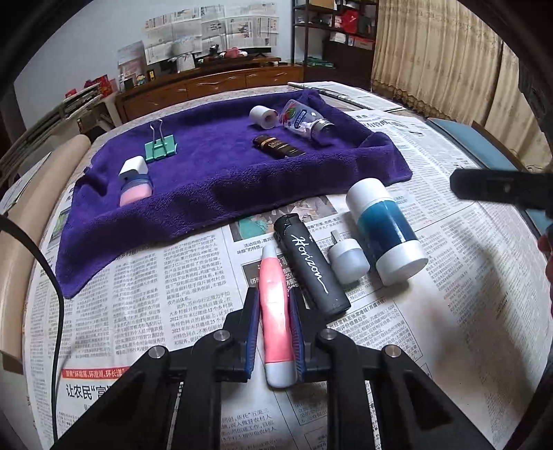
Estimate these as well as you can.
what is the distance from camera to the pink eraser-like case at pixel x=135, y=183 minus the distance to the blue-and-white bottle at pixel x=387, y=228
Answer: 0.045 meters.
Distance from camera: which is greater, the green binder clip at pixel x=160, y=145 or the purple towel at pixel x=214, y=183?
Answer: The green binder clip.
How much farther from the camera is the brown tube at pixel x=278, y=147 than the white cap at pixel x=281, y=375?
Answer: 0.116 meters.
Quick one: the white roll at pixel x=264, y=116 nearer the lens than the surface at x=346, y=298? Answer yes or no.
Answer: No.
